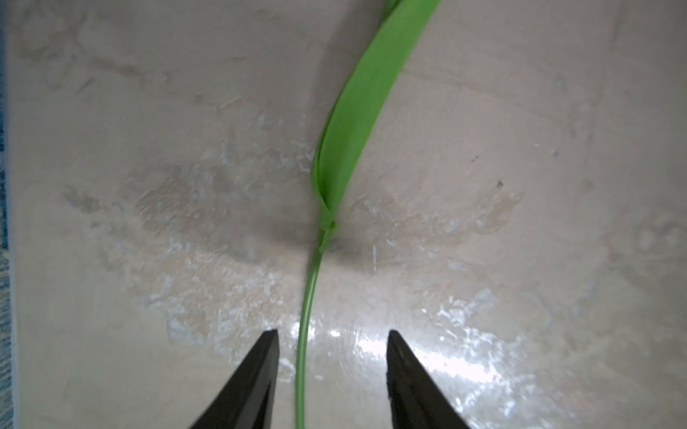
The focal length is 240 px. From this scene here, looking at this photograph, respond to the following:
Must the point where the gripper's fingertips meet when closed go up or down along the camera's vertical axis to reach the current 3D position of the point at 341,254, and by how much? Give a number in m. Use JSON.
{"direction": "up", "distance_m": 0.030}

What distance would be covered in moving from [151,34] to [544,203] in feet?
0.617

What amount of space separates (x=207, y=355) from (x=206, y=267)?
0.048 metres

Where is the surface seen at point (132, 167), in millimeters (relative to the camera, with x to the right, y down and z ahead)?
(-95, -18, 116)

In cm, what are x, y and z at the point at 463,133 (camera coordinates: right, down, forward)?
(5.8, -3.0, 10.4)

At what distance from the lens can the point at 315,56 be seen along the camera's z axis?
10.2cm

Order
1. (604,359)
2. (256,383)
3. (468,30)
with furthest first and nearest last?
(604,359) > (468,30) > (256,383)

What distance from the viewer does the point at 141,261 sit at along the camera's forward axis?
0.124 meters

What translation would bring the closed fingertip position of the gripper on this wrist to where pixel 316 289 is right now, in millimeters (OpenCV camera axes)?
(-6, -12, 27)

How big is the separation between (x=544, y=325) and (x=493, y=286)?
0.032 meters

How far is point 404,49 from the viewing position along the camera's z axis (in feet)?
0.313

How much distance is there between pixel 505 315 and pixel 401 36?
5.07 inches

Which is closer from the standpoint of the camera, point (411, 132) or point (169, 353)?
point (411, 132)

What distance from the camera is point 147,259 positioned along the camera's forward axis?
124mm

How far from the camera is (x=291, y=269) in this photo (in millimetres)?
120

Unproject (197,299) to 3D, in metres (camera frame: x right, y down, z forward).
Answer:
(-0.069, 0.045, 0.126)

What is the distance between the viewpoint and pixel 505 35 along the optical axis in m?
0.097

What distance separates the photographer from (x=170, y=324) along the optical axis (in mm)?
129

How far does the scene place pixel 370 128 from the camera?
0.102 meters

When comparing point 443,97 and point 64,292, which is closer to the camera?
point 443,97

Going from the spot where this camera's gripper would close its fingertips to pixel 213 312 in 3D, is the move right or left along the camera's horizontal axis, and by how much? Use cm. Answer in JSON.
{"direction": "left", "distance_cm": 6.1}

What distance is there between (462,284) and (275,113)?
0.116m

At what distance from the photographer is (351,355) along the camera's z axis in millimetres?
126

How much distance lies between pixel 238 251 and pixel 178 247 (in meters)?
0.031

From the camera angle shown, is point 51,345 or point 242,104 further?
point 51,345

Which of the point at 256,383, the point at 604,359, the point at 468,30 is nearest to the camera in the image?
the point at 256,383

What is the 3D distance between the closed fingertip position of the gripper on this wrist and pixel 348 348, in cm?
3.7
